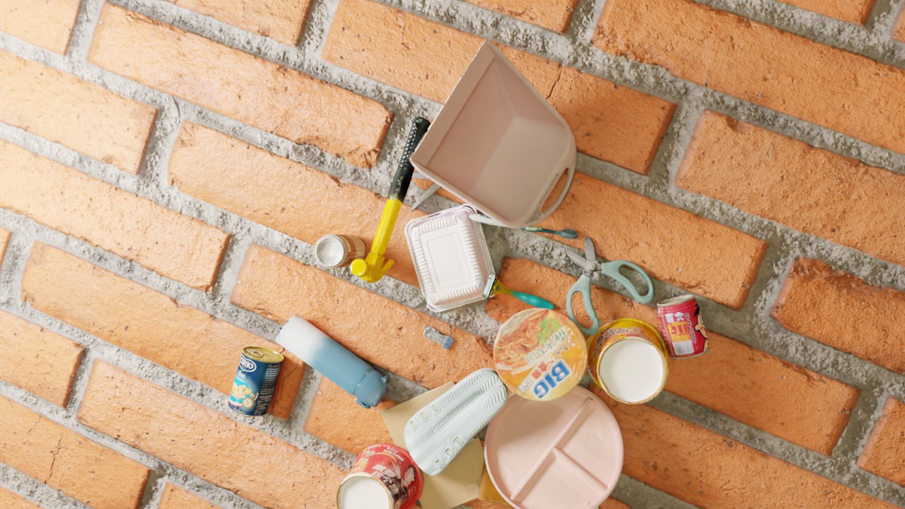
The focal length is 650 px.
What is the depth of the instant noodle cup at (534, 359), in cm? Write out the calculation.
Edge pixels: (493, 354), (587, 354)
True size across the view: about 15.8 cm
Apparent size = 587 - 493 = 94 px
Distance = focal length * true size / apparent size = 650 * 15.8 / 94 = 109.3 cm
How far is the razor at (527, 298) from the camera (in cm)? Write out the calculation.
Edge pixels: (488, 276), (553, 308)
True size across the view: about 12.6 cm
Apparent size = sqrt((553 - 488)^2 + (308 - 276)^2) = 72 px
Distance = focal length * true size / apparent size = 650 * 12.6 / 72 = 113.8 cm
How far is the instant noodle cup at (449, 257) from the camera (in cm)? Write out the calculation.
Edge pixels: (438, 211), (466, 304)
True size across the view: about 17.0 cm
Apparent size = sqrt((466 - 438)^2 + (304 - 211)^2) = 97 px
Distance = focal length * true size / apparent size = 650 * 17.0 / 97 = 113.9 cm
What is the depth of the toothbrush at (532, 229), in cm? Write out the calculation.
Edge pixels: (469, 217), (578, 235)
True size across the view: about 18.9 cm
Apparent size = sqrt((578 - 469)^2 + (235 - 217)^2) = 110 px
Distance = focal length * true size / apparent size = 650 * 18.9 / 110 = 111.7 cm
